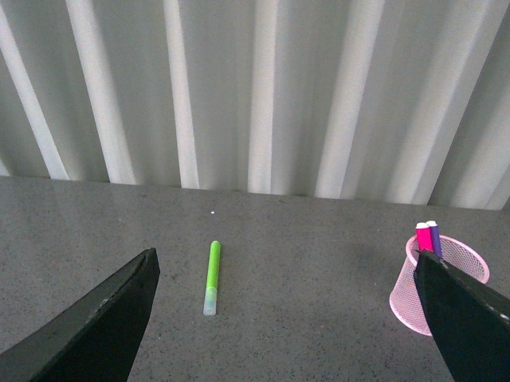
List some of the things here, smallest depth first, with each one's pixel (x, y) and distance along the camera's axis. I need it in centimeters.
- dark blue marker: [433, 227]; 37.3 cm
- pink marker: [423, 234]; 38.2 cm
- green marker: [210, 297]; 42.6 cm

